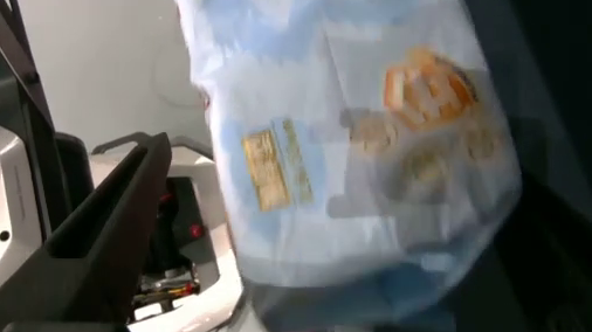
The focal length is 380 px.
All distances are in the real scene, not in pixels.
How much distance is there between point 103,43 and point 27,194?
1043 millimetres

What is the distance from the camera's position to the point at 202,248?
0.941m

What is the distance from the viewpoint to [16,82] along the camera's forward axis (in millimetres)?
292

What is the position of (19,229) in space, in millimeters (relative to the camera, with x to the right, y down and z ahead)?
(-195, 45, 267)

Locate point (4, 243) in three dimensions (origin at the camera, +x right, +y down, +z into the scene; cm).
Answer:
(-20.1, 5.4, 26.1)

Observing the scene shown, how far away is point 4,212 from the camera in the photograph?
0.871ft

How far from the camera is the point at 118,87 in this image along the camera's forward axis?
3.773 feet

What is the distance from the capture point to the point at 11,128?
0.940 feet

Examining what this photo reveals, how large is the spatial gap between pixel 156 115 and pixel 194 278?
50.4 centimetres

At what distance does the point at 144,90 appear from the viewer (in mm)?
1146

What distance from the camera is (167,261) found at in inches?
36.89

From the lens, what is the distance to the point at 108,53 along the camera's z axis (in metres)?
1.157

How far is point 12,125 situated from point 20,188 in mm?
51

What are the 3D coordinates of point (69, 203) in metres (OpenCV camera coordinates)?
(-0.198, 0.033, 0.334)

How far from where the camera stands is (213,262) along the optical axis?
36.70 inches
